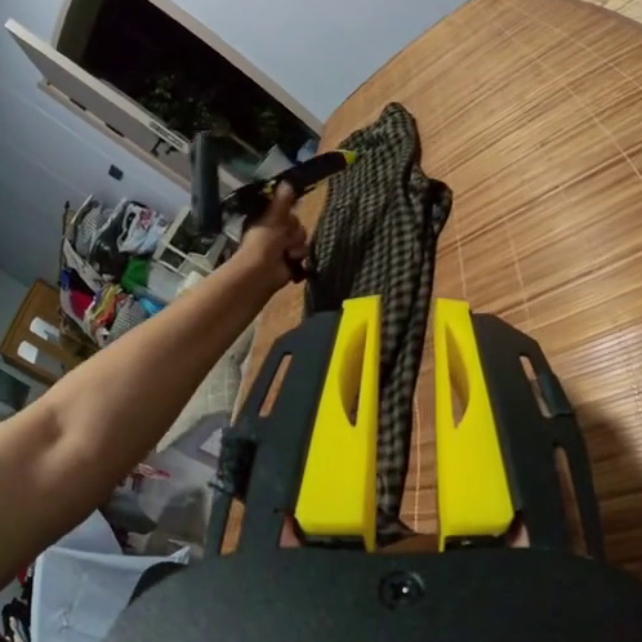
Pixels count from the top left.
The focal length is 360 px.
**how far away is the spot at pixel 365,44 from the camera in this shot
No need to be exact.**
Around 142 cm.

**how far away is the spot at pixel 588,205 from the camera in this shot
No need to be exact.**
Around 25 cm.

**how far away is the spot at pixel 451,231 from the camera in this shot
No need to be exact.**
Around 39 cm.

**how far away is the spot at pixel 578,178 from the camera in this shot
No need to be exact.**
Around 27 cm.

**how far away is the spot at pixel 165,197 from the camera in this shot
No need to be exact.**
Around 260 cm.

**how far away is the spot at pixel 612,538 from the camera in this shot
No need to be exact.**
Around 14 cm.

